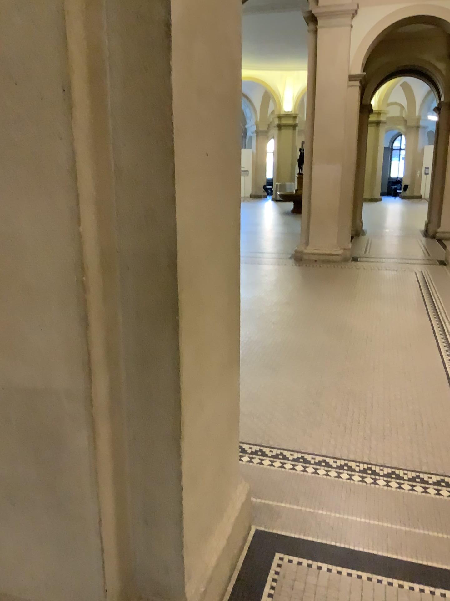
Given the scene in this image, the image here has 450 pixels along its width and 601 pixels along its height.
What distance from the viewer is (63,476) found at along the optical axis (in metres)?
1.43

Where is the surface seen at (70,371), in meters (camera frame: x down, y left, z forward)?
(0.20, 0.41, 1.33)

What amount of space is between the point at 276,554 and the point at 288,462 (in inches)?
28.2

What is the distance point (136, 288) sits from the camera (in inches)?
56.1

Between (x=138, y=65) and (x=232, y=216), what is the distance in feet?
2.27

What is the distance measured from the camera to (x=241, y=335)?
4.82 meters

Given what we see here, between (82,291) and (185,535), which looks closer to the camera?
(82,291)

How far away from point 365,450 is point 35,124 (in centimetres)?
252

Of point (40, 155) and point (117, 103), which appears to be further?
point (117, 103)

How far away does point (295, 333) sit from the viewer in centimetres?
494

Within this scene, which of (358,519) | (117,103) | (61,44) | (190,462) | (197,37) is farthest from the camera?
(358,519)

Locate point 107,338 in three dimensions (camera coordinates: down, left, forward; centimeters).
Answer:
(12, 33, 141)

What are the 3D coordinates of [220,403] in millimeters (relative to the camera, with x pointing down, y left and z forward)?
(417, 14, 1899)

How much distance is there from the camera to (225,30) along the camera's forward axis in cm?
164

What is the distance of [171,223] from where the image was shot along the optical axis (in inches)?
53.5

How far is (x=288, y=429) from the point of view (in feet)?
10.4

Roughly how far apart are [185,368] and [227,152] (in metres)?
0.77

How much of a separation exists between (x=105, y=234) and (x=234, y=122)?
71cm

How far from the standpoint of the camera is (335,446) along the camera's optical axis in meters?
2.97

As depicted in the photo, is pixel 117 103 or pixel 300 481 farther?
pixel 300 481

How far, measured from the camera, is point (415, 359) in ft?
14.1

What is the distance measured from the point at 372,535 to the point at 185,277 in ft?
5.16

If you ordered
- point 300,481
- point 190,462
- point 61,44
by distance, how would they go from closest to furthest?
1. point 61,44
2. point 190,462
3. point 300,481
